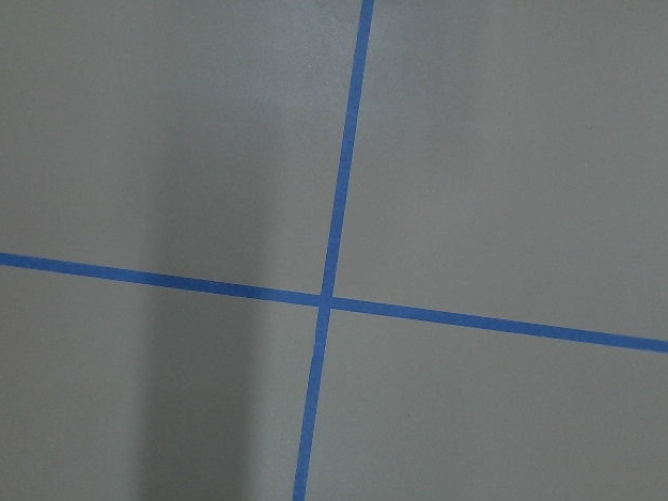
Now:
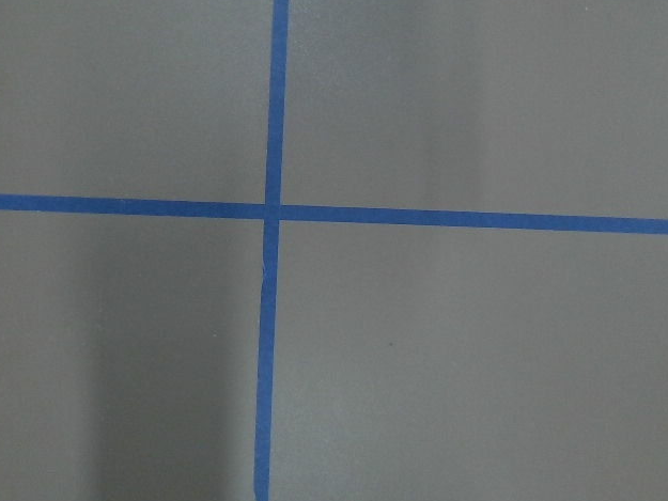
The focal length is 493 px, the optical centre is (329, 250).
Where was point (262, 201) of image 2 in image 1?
[318, 292]
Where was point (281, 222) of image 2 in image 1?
[332, 310]
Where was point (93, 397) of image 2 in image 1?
[170, 434]
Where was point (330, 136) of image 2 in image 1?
[377, 246]
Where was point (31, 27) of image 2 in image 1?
[156, 141]
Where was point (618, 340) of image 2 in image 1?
[590, 430]
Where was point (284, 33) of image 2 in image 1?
[349, 164]
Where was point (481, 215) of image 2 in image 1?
[490, 320]
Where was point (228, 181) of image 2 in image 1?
[294, 274]
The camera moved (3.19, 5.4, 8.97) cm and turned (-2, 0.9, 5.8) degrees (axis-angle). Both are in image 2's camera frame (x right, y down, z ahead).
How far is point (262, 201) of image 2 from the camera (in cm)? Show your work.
In image 1: (318, 292)
Lens distortion: small
Corrected for the turn = (318, 292) rotated by (2, -0.9, -5.8) degrees = (314, 276)
Shift in y = 276 − 201 = 75 px
Pixels from centre = 276 − 250 = 26 px
Depth = (focal length × move down − pixels from centre × move ahead) / shift = (493 × 5.4 − 26 × 8.97) / 75 = (2662.2 − 233.22) / 75 = 2428.98 / 75 = 32.4 cm
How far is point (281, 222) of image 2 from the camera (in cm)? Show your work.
In image 1: (332, 310)
Lens distortion: small
Corrected for the turn = (332, 310) rotated by (2, -0.9, -5.8) degrees = (329, 292)
Shift in y = 292 − 222 = 70 px
Pixels from centre = 292 − 250 = 42 px
Depth = (focal length × move down − pixels from centre × move ahead) / shift = (493 × 5.4 − 42 × 8.97) / 70 = (2662.2 − 376.74) / 70 = 2285.46 / 70 = 32.6 cm
